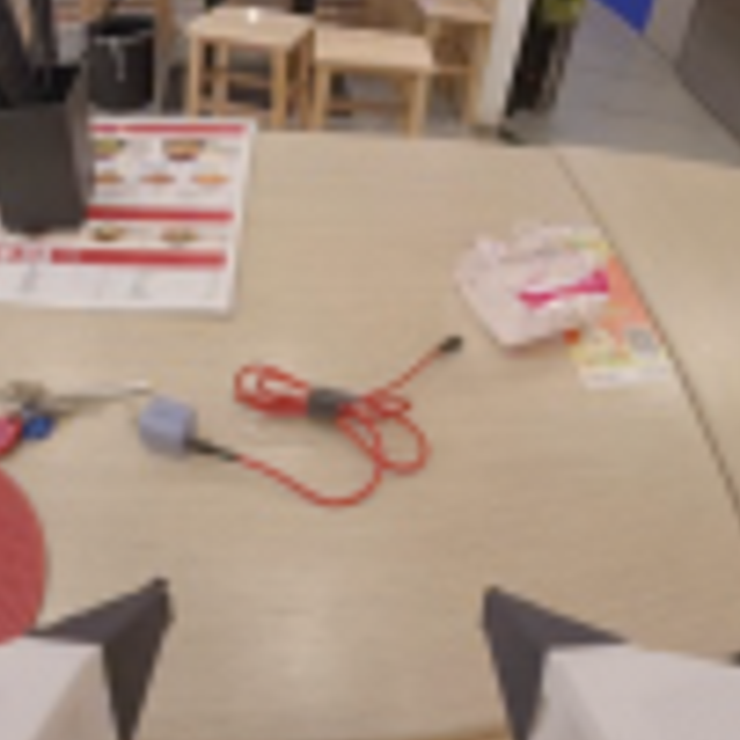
Do you see a light wooden table anywhere? -> yes
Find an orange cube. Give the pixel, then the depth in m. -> orange cube not found
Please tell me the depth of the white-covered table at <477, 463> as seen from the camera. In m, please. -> can't see any white-covered table
In three-dimensional space, how far apart are the spot at <340, 91> and the menu sheet at <62, 267>, in m? -> 1.965 m
